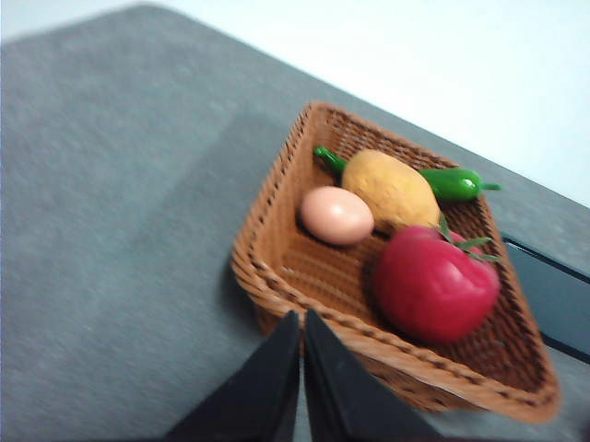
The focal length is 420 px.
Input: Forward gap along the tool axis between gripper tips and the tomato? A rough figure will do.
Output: 4 inches
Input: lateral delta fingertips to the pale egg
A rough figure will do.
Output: right: 1 inch
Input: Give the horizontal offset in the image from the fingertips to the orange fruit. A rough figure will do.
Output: right: 3 inches
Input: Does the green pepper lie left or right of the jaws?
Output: right
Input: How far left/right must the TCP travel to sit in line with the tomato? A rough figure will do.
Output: right: 3 inches
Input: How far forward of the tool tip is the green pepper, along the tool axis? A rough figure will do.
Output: 11 inches
